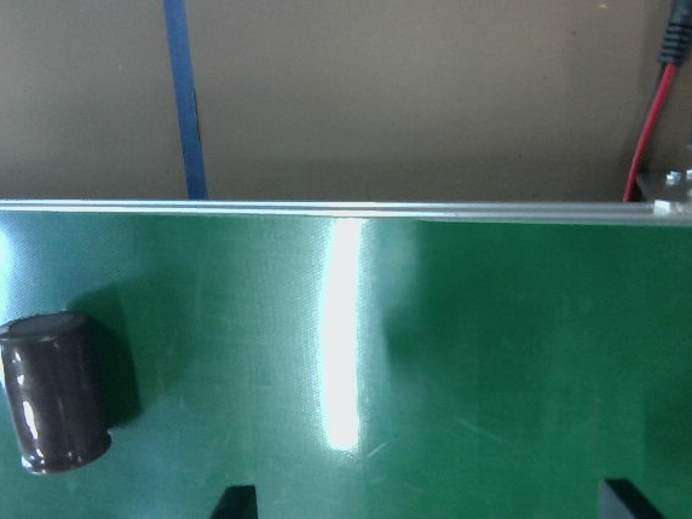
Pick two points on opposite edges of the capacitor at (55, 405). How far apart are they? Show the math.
Physical span: about 5.6 cm
Opposite edges: (39, 315), (67, 469)
Span in pixels = sqrt((67 - 39)^2 + (469 - 315)^2) = 157 px
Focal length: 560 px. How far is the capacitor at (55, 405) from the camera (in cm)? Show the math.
Distance from the camera = focal length * physical span / span in pixels = 560 * 5.6 / 157 = 20.0 cm
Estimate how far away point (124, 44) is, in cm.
24.6
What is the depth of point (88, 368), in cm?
19.9
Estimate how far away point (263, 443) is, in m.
0.198
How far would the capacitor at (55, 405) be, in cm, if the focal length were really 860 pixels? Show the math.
Distance from the camera = focal length * physical span / span in pixels = 860 * 5.6 / 157 = 30.7 cm
